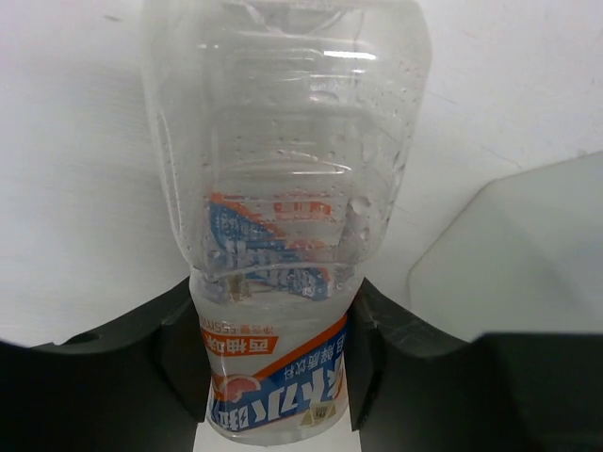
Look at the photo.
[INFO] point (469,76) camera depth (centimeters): 15.1
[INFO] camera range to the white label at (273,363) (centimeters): 11.6
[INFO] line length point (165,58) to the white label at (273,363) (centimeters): 11.3
